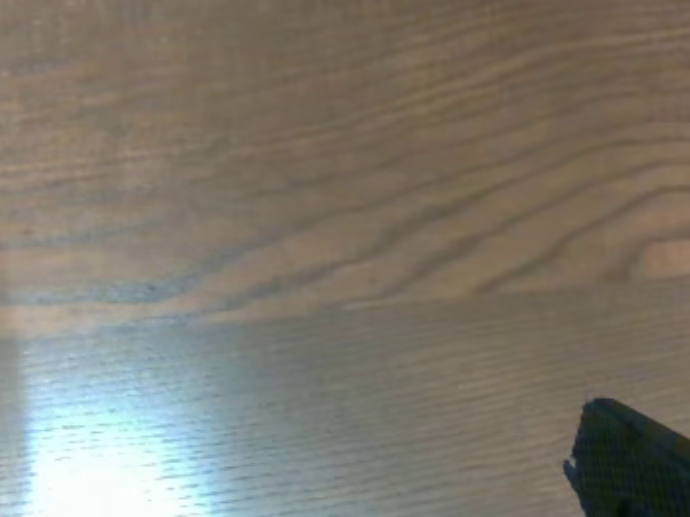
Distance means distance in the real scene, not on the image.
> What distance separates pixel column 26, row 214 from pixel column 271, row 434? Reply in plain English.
16.6 centimetres
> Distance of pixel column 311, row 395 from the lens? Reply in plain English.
About 32.4 centimetres from the camera.
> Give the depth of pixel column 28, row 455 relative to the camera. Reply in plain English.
Approximately 30.8 centimetres.
